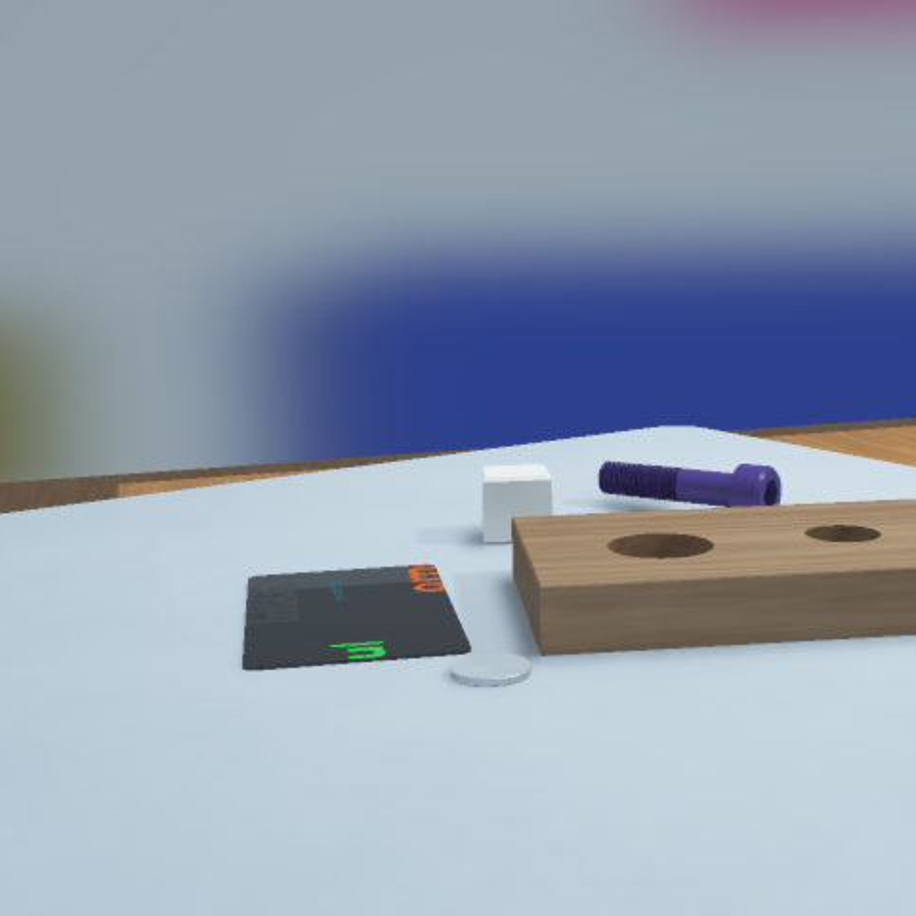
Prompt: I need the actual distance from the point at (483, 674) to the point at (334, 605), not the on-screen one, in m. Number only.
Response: 0.076

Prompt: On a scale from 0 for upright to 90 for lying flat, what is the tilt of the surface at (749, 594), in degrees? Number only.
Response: 0

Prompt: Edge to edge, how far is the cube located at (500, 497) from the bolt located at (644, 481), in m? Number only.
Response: 0.037

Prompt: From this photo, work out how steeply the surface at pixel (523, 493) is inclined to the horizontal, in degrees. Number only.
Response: 90

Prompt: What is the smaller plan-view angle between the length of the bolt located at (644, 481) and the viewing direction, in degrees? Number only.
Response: 52

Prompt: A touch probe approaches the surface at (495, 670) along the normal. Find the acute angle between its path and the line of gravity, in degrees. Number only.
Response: 2

